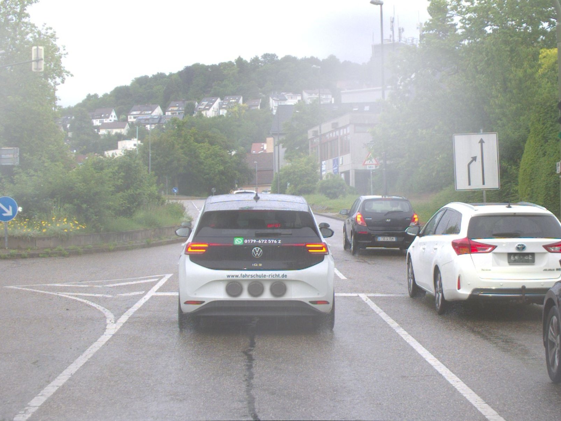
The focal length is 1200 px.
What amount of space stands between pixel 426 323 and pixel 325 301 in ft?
7.42

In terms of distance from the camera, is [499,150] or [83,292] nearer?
[83,292]

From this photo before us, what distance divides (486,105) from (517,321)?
2528 centimetres

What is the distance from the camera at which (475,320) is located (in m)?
14.5

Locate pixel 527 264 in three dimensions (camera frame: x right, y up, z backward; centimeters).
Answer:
(297, -64, -1444)

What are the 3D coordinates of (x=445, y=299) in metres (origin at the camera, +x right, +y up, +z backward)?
(2.17, -1.16, -15.86)

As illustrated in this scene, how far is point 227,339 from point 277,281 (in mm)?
861

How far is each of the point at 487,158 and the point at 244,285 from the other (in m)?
21.8

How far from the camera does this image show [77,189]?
30.7 metres

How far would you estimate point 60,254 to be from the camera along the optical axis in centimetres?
2815

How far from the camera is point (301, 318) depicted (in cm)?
1270

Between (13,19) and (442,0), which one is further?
(13,19)

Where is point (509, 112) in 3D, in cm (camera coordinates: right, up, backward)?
(716, 304, -3747)

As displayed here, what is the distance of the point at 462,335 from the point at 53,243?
16.8 metres

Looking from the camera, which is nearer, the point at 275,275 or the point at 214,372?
the point at 214,372

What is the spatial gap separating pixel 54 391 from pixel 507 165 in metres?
25.7

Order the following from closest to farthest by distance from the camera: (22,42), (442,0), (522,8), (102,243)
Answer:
(102,243) < (522,8) < (442,0) < (22,42)

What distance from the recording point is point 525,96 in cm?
3875

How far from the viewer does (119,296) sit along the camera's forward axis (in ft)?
59.2

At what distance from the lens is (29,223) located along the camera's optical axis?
29.2 m

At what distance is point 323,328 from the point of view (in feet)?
41.8

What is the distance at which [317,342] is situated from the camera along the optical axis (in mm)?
12600

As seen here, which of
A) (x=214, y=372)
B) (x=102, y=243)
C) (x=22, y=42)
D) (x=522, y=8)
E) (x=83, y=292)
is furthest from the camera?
(x=22, y=42)
